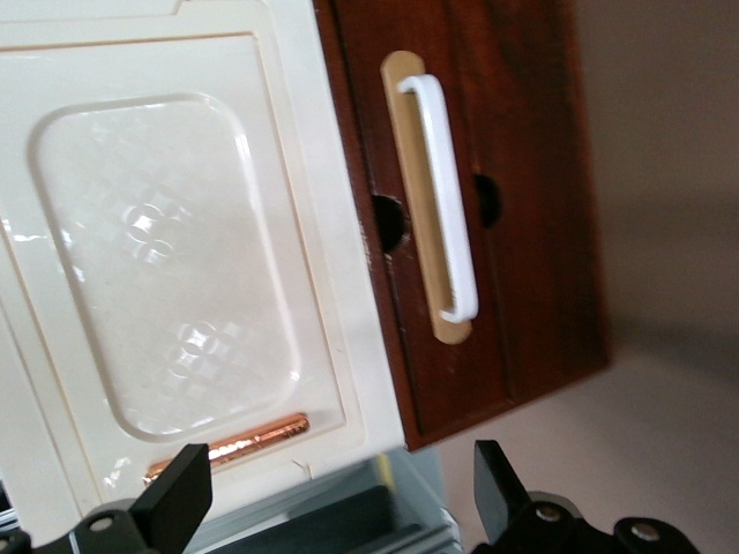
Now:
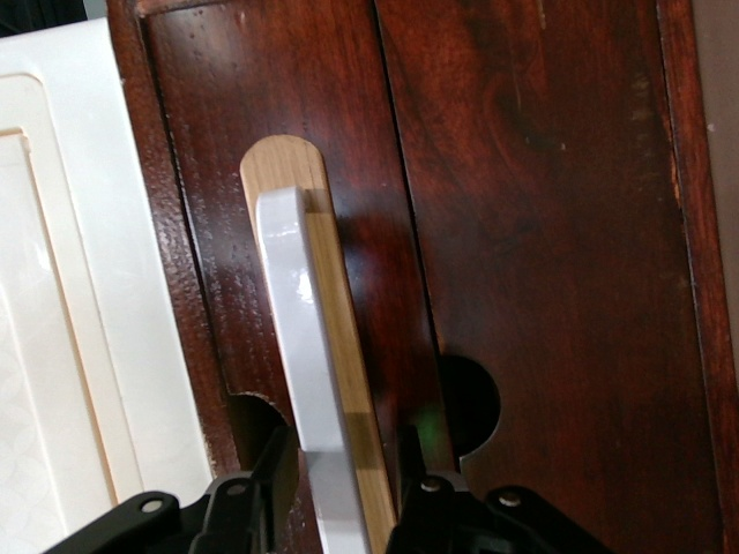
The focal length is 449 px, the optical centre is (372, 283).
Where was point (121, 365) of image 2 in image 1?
[311, 180]
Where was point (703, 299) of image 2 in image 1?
[582, 150]
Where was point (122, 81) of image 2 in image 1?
[316, 10]
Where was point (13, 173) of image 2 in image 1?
[249, 58]
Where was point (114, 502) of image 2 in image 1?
[305, 267]
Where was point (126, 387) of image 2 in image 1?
[313, 193]
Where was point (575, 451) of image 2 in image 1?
[534, 226]
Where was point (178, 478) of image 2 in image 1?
[342, 249]
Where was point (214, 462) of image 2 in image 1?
[366, 237]
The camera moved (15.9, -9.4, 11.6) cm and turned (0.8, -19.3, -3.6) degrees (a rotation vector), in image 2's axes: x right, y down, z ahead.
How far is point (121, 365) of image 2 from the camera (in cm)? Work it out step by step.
Match in image 1: (311, 180)
Lens distortion: small
Corrected for the turn = (311, 180) rotated by (-0.8, 19.3, 3.6) degrees = (470, 186)
Disparity in x = 470 - 121 = 349 px
Pixels from centre = 470 - 372 = 98 px
Depth = (focal length · move right - pixels from centre · move ahead) / disparity = (449 · 15.9 - 98 · 11.6) / 349 = (7139.1 - 1136.8) / 349 = 6002.3 / 349 = 17.2 cm
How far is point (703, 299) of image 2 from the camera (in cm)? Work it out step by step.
Match in image 1: (582, 150)
Lens distortion: small
Corrected for the turn = (582, 150) rotated by (-0.8, 19.3, 3.6) degrees = (821, 144)
Disparity in y = 144 - 299 = -155 px
Pixels from centre = 144 - 283 = -139 px
Depth = (focal length · move down - pixels from centre · move ahead) / disparity = (449 · (-9.4) - (-139) · 11.6) / (-155) = (-4220.6 - (-1612.4)) / (-155) = -2608.2 / (-155) = 16.8 cm
